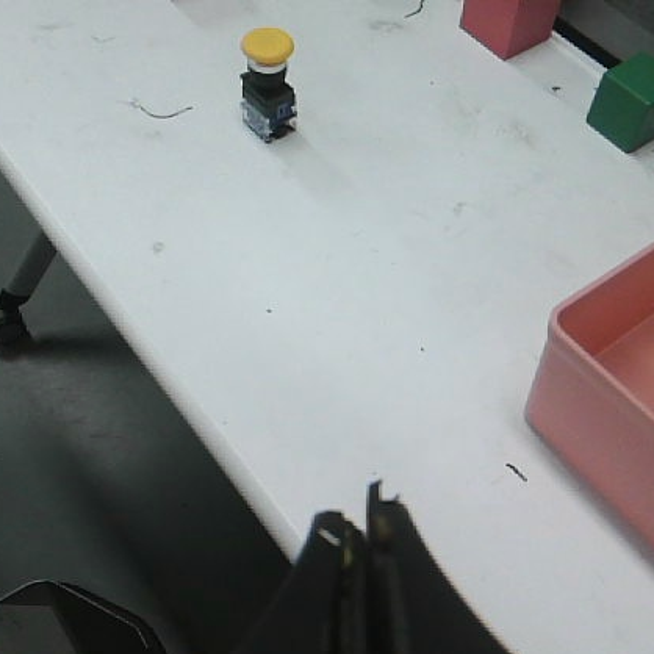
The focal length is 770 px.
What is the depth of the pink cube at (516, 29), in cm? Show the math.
Real size ≈ 7.6 cm
Edges: (463, 29), (551, 29)
Size in pixels = 551 - 463 = 88 px
Depth = focal length × real size / size in pixels = 770 × 7.6 / 88 = 66.5 cm
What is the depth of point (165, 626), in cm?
109.3
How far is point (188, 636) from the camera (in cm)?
108.7
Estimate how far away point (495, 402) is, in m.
0.49
